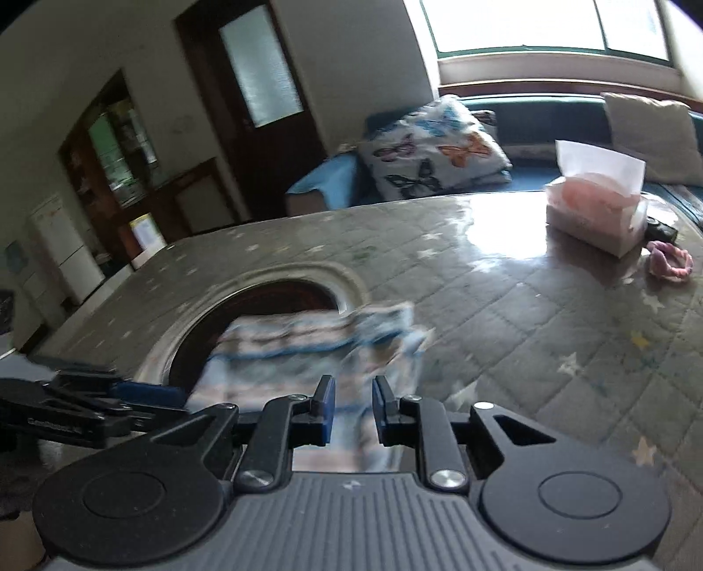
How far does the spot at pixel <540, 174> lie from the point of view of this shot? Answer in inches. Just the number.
51.0

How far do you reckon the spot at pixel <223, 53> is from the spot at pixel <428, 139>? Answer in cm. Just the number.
191.1

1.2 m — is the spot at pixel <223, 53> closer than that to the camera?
nope

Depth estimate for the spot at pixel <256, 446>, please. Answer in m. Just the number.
0.068

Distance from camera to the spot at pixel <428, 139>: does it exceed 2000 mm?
nope

